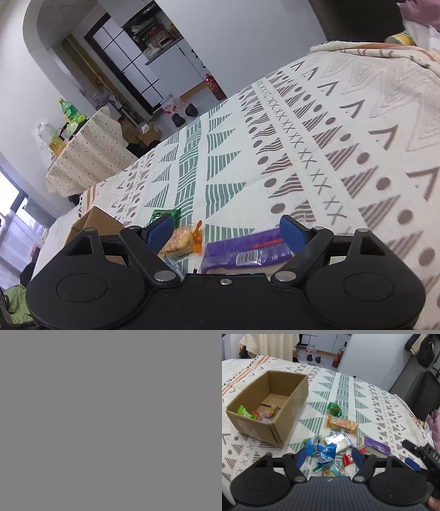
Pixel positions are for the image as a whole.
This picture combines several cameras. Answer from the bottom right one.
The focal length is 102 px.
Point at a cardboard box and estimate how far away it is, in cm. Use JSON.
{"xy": [273, 429], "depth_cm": 15.3}
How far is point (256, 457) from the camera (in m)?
0.188
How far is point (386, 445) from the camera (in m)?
0.293
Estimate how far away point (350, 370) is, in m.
1.382
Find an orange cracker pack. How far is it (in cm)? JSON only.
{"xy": [342, 424], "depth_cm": 28.9}
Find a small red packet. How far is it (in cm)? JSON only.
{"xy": [348, 459], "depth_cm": 23.8}
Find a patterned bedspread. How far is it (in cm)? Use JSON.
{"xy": [358, 391], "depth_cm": 48.5}
